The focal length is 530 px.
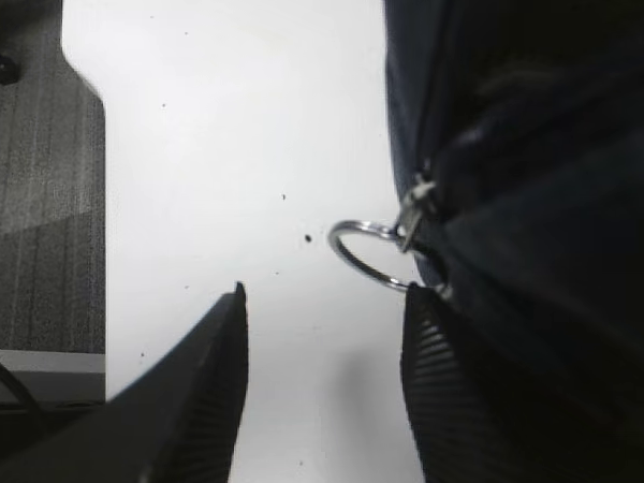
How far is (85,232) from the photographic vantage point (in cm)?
116.1

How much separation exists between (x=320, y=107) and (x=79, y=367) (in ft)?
1.993

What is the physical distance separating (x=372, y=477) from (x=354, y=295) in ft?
0.202

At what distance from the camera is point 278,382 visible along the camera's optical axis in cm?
19.1

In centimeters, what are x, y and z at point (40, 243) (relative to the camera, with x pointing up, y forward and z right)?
(-0.3, 117.3, -61.6)

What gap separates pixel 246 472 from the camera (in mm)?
179

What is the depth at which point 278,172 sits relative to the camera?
235 mm

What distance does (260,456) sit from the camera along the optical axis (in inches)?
7.11

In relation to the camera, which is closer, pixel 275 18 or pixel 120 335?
pixel 120 335

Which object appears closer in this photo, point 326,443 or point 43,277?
point 326,443

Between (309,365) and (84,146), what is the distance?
4.129 feet

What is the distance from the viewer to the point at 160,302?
0.215 m

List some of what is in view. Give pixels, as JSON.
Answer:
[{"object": "bag", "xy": [543, 193]}]

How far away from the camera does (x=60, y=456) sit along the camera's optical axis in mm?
64

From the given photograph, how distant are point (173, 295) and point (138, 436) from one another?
15.1cm

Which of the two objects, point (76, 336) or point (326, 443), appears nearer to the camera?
point (326, 443)

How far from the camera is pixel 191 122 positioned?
258 millimetres

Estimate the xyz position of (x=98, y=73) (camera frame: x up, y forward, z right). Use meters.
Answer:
(0.091, 0.286, -0.121)
